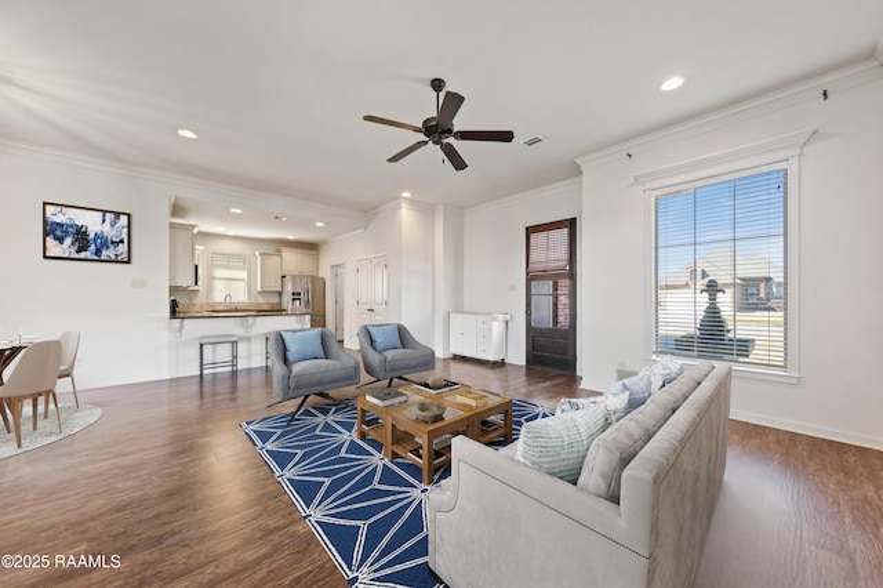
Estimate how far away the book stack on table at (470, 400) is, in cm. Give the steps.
Edge pixels: (449, 396), (484, 404)
Physical span: about 30.2 cm
Span in pixels = sqrt((484 - 449)^2 + (404 - 396)^2) = 36 px
Focal length: about 340 px
Depth = focal length * physical span / span in pixels = 340 * 30.2 / 36 = 285.2 cm
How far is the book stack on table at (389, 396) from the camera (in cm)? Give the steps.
Edge pixels: (365, 399), (407, 395)
Physical span: about 35.5 cm
Span in pixels = sqrt((407 - 365)^2 + (399 - 395)^2) = 42 px
Depth = focal length * physical span / span in pixels = 340 * 35.5 / 42 = 287.4 cm
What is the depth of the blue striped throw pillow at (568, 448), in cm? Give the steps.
Edge pixels: (602, 402), (560, 479)
Physical span: about 32.1 cm
Span in pixels = sqrt((602 - 560)^2 + (479 - 402)^2) = 88 px
Depth = focal length * physical span / span in pixels = 340 * 32.1 / 88 = 124.0 cm
